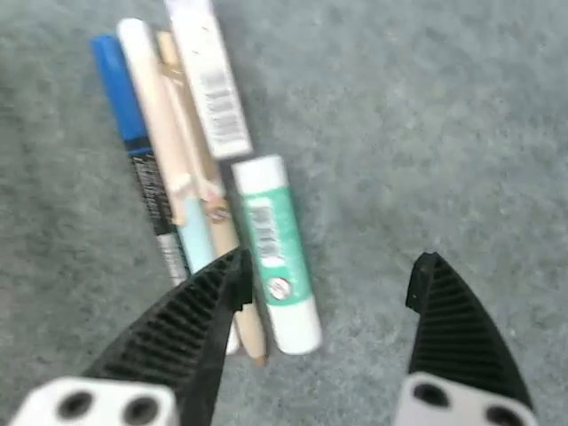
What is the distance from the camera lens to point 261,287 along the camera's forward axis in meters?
0.175

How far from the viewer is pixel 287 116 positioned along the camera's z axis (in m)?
0.162

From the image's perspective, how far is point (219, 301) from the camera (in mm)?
107

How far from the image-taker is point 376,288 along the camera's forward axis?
173 mm

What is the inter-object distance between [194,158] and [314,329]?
84 millimetres

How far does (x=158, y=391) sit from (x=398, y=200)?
12.2cm

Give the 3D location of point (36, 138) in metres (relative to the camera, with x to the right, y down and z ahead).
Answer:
(-0.099, -0.028, 0.166)

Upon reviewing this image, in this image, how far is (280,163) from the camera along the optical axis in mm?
155

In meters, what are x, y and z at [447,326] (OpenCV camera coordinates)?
(0.039, 0.027, 0.093)

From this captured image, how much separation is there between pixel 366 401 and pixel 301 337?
5.0 cm

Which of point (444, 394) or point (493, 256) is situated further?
point (493, 256)

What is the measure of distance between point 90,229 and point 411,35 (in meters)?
0.151

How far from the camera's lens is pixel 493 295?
0.567ft

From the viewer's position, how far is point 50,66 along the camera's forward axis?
16.0 centimetres

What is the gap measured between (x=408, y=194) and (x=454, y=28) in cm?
6.5

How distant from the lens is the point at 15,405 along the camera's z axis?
18.6 cm

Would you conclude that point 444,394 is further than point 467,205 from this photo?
No

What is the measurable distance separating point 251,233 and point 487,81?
0.360ft

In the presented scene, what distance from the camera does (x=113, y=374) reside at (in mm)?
81

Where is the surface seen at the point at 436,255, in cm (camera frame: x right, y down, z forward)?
(4.7, 1.4, 12.1)

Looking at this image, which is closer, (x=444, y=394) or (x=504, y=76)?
(x=444, y=394)
